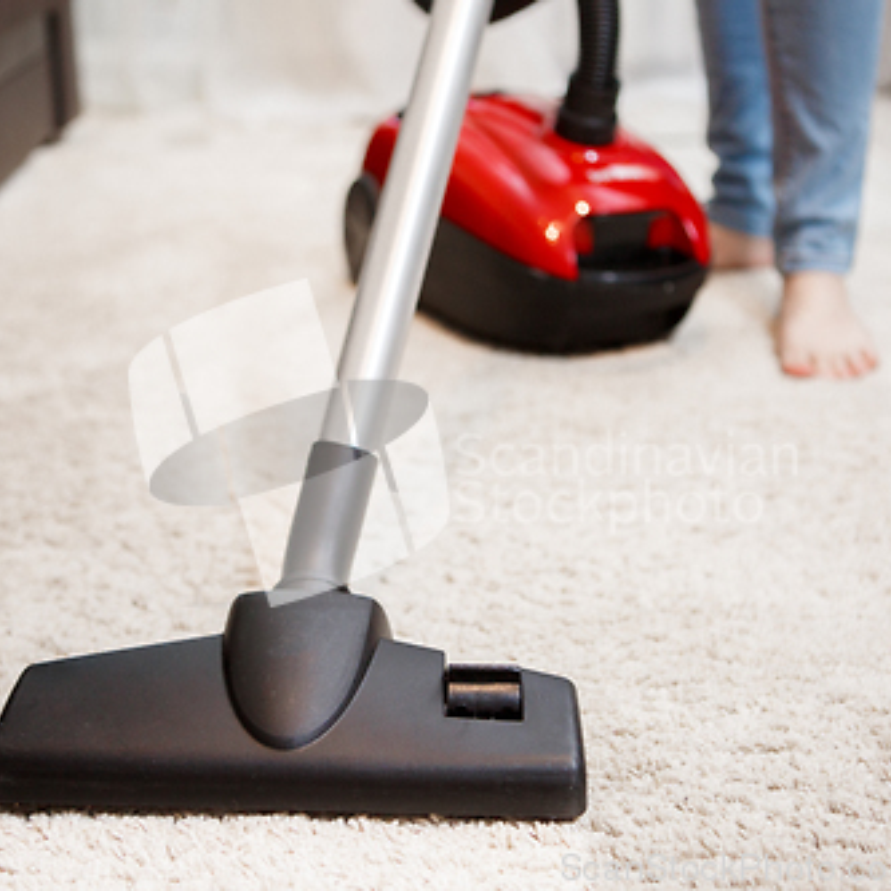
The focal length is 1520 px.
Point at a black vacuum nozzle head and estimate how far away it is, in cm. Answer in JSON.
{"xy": [338, 771], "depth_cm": 79.7}
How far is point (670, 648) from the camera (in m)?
0.942
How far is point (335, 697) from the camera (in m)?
0.806
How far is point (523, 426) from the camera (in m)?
1.181
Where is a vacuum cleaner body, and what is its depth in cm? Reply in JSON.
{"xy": [549, 234], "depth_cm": 122.7}
